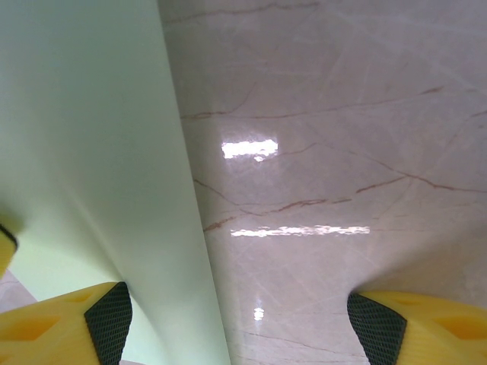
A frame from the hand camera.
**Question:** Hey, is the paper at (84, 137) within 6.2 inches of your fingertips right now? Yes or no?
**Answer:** Yes.

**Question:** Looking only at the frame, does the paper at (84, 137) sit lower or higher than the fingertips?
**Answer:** Higher.

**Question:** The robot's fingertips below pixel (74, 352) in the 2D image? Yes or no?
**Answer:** No.

